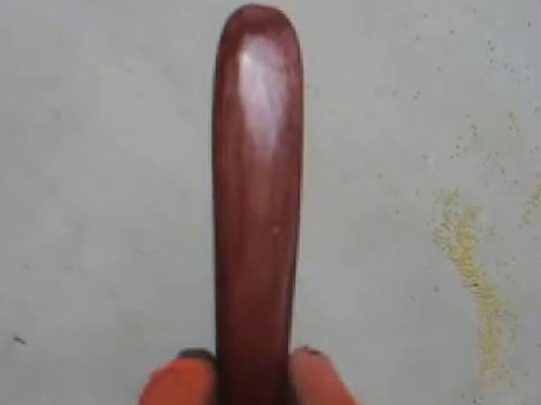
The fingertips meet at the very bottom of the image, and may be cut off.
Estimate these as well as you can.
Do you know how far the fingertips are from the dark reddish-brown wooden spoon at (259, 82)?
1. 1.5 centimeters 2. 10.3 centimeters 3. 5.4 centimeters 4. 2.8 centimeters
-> 3. 5.4 centimeters
